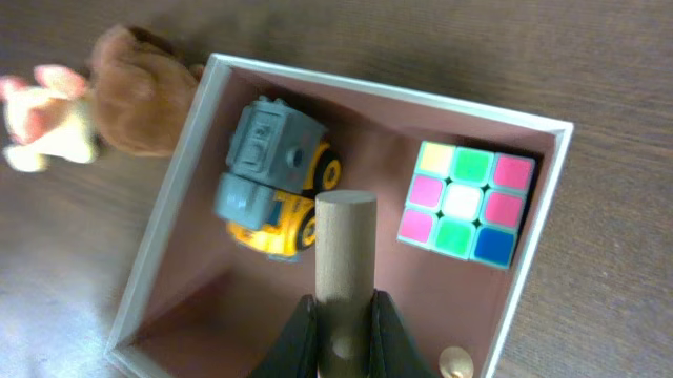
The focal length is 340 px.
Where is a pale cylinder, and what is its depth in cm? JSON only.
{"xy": [344, 206], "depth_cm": 8.4}
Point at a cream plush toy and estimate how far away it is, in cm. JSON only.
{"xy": [47, 116], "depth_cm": 32.1}
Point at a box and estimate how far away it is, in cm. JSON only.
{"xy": [211, 297], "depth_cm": 27.5}
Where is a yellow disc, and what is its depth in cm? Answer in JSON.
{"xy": [332, 171], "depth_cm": 25.0}
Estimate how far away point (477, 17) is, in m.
0.251
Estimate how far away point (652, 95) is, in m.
0.204
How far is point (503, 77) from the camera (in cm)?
23.7
